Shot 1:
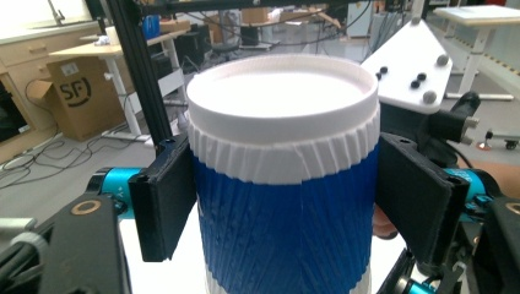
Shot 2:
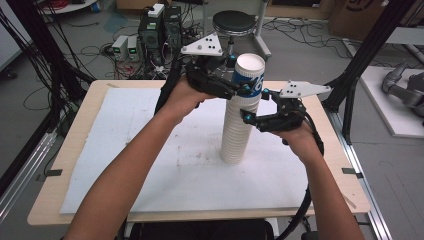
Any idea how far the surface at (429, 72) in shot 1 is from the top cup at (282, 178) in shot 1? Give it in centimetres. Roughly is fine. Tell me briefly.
approx 11 centimeters

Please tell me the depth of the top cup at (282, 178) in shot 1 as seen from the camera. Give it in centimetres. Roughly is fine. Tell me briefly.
Roughly 7 centimeters from the viewpoint.

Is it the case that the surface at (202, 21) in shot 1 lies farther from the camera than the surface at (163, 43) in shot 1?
Yes.

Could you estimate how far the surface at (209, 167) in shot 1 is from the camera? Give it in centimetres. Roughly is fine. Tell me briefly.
Close to 8 centimeters.

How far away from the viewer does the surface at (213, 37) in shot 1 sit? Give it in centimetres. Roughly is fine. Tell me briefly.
Somewhere near 363 centimeters.

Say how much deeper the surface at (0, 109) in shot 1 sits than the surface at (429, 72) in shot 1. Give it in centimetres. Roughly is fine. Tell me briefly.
About 188 centimeters.

